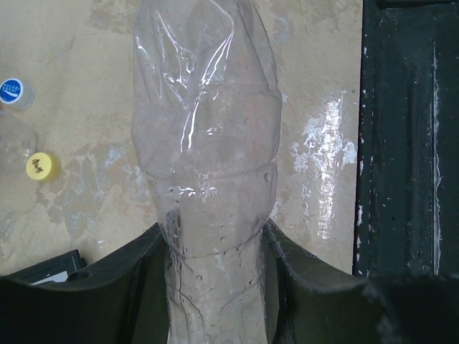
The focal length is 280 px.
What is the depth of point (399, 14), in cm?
26.9
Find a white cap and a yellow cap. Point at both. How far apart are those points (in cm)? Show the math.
White cap: at (16, 92), depth ~ 29.3 cm
Yellow cap: at (44, 165), depth ~ 28.0 cm
Offset in the image plane ~ 8.6 cm
Depth offset = 29.3 - 28.0 = 1.3 cm
Total distance = sqrt(offset in the image plane**2 + depth offset**2) = sqrt(8.6**2 + 1.3**2) = 8.7 cm
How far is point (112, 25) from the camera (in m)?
0.309
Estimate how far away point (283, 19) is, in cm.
28.6
